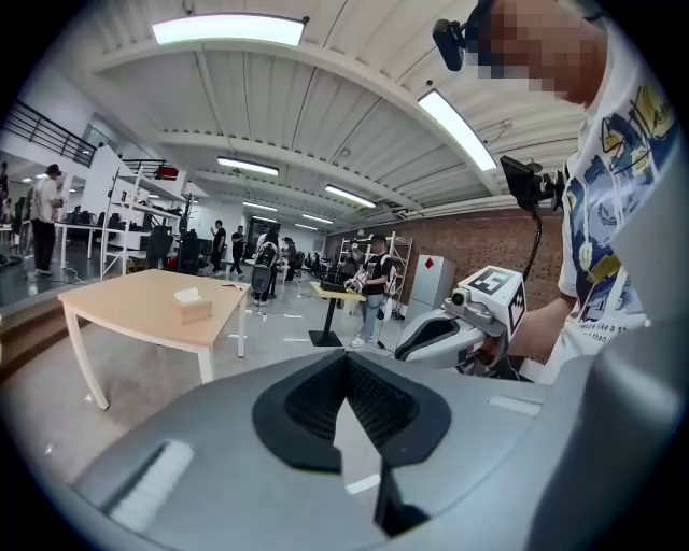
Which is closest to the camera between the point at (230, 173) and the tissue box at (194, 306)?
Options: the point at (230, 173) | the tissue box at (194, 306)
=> the tissue box at (194, 306)
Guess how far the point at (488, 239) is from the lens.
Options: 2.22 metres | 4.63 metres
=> 2.22 metres
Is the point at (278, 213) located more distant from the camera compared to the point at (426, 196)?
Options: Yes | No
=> Yes
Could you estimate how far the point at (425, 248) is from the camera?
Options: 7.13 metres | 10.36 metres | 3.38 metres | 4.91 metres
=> 3.38 metres
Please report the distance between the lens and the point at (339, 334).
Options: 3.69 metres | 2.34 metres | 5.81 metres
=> 2.34 metres
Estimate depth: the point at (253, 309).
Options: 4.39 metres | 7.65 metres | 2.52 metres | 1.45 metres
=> 2.52 metres
